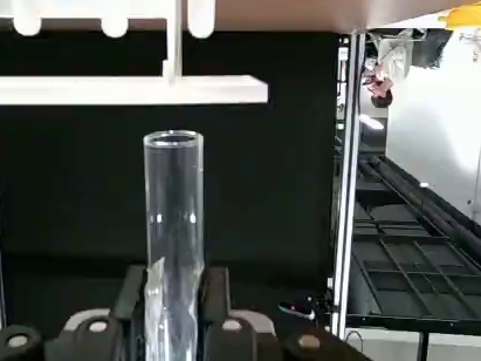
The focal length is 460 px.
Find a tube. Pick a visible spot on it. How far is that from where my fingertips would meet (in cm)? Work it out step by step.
Where the fingertips would meet: pixel (179, 289), depth ≈ 15.6 cm
Tube: pixel (173, 152), depth ≈ 13.7 cm
Ahead = object depth − fingertip depth = 13.7 − 15.6 = -1.9 cm
Right of the fingertips ≈ -0.1 cm
Down from the fingertips ≈ -4.7 cm
Total distance = √(ahead² + right² + down²) = √((-1.9)² + (-0.1)² + (-4.7)²) = 5.1 cm
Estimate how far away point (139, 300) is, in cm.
12.9
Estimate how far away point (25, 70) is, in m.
1.418
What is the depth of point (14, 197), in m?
1.481
